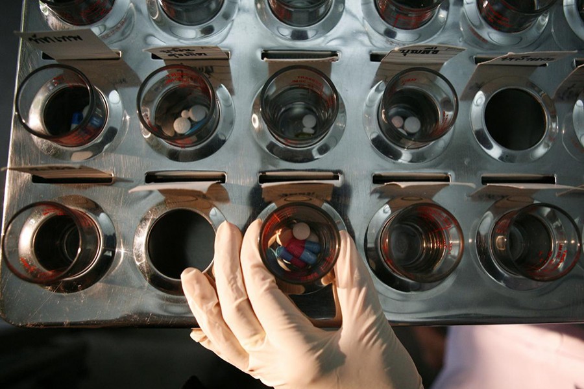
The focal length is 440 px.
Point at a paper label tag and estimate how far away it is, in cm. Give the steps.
Location: (62, 171)
Edge pixels: (8, 168), (111, 175)
Size in pixels = √((111 - 8)² + (175 - 168)²) = 103 px
Physical size ≈ 4.8 cm
Distance = focal length · physical size / size in pixels = 440 · 4.8 / 103 = 20.5 cm
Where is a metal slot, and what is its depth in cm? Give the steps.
Location: (298, 176)
Edge pixels: (258, 177), (340, 176)
Size in pixels = √((340 - 258)² + (177 - 176)²) = 82 px
Physical size ≈ 4.0 cm
Distance = focal length · physical size / size in pixels = 440 · 4.0 / 82 = 21.5 cm
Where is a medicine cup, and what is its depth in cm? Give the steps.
Location: (300, 243)
Edge pixels: (299, 201), (300, 294)
Size in pixels = √((300 - 299)² + (294 - 201)²) = 93 px
Physical size ≈ 4.2 cm
Distance = focal length · physical size / size in pixels = 440 · 4.2 / 93 = 19.9 cm
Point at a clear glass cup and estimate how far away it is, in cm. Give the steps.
Location: (61, 106)
Edge pixels: (19, 85), (103, 128)
Size in pixels = √((103 - 19)² + (128 - 85)²) = 94 px
Physical size ≈ 4.6 cm
Distance = focal length · physical size / size in pixels = 440 · 4.6 / 94 = 21.5 cm
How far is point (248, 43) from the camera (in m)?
0.219
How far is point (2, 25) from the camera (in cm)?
29.5
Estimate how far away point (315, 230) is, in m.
0.208
